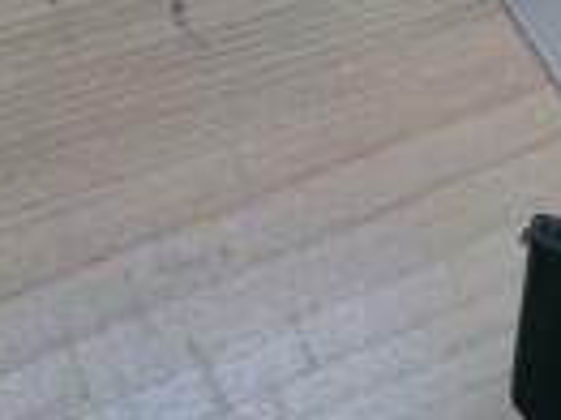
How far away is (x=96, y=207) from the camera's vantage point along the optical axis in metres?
0.156

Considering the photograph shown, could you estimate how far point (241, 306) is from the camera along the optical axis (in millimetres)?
152

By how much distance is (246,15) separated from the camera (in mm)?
176

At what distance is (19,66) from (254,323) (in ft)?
0.209

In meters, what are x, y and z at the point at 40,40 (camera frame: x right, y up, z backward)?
(-0.045, 0.031, -0.168)

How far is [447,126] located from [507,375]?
0.045 m

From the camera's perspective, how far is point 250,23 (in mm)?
176

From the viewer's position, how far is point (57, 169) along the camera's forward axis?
0.517 ft

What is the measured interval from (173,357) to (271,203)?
0.105 ft

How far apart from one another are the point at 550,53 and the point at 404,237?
47mm

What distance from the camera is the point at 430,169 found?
16.8cm

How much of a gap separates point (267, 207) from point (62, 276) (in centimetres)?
3.7

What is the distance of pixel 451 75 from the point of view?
0.579 ft

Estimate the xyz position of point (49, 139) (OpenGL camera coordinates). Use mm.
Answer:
(-41, 12, -160)

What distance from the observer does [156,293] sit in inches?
5.93

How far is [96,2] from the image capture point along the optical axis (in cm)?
17.3

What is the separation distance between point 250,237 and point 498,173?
4.6cm

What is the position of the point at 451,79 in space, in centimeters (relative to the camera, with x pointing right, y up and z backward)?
(3.0, 2.4, -17.6)
